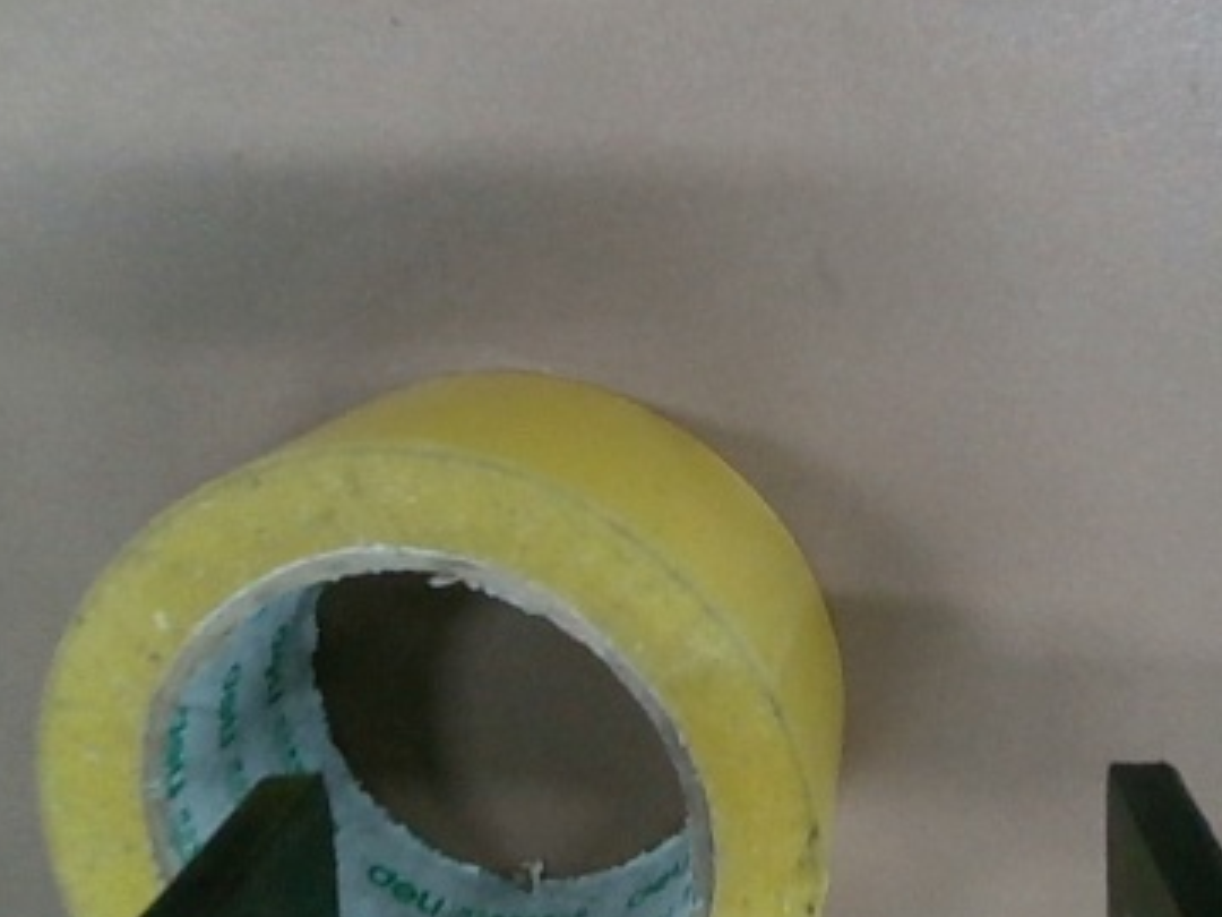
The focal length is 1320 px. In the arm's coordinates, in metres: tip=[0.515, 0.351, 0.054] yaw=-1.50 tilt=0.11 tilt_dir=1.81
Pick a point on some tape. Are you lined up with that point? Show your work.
Tape: at (700, 616)
Spot straight below the gripper: (723, 792)
Error right in the image: about -0.002 m
Error up in the image: about 0.023 m
Image right, in the arm's axes = (cos(yaw), sin(yaw)) = (cos(-1.50), sin(-1.50)) = (0.071, -0.997)
Image up, in the arm's axes = (-sin(yaw), cos(yaw)) = (0.997, 0.071)
Move = error right * image right + error up * image up = -0.002 * (0.071, -0.997) + 0.023 * (0.997, 0.071) = (0.023, 0.004) m
Goal = tip + move = (0.515, 0.351) + (0.023, 0.004) = (0.538, 0.355) m
Distance to move = sqrt(0.023^2 + 0.004^2) = 0.023 m
Lined up (within 0.02 m)? 0.023 >= 0.02, so no
